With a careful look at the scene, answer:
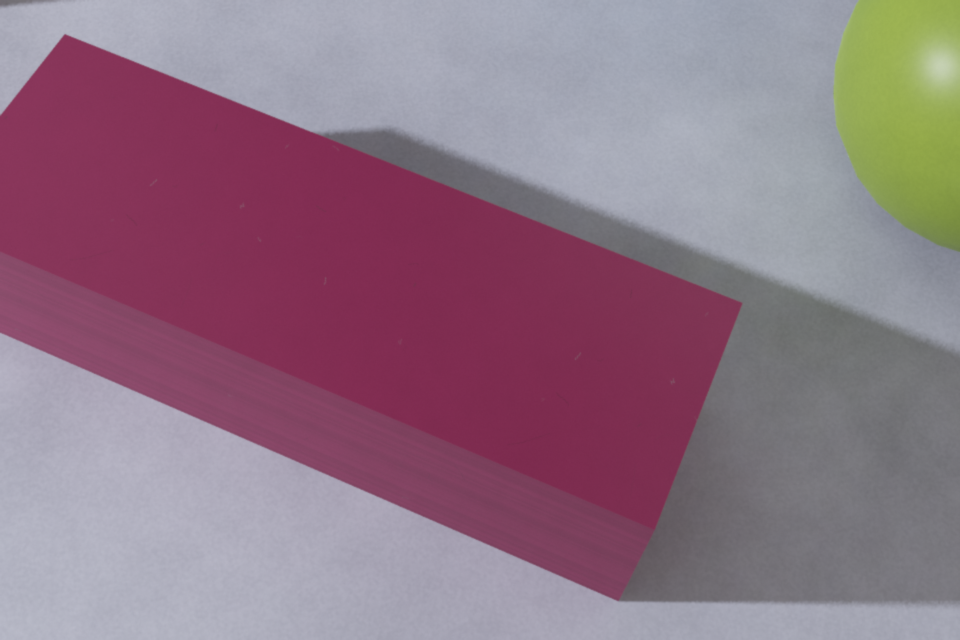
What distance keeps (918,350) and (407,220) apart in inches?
4.43

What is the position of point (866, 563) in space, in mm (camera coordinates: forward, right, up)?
(258, 73, -46)

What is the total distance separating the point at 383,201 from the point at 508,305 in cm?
3.1

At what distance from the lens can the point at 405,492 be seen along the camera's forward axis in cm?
25.0

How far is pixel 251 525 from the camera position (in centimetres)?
25.3

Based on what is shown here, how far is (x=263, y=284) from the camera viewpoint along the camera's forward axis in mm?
237

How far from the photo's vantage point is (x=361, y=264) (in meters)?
0.240

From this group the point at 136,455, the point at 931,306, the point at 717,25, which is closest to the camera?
the point at 136,455

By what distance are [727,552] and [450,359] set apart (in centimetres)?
6.8

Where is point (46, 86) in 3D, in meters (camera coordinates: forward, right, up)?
(0.254, -0.081, 0.043)

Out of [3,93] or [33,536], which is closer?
[33,536]

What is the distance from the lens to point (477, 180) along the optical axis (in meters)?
0.295

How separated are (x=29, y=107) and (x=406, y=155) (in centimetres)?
8.1

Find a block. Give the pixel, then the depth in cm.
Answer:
(351, 313), 23.5 cm

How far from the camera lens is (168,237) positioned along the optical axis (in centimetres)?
24.0

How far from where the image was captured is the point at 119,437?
260 mm

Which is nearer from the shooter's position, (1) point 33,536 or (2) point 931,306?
(1) point 33,536

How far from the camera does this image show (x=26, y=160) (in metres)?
0.246
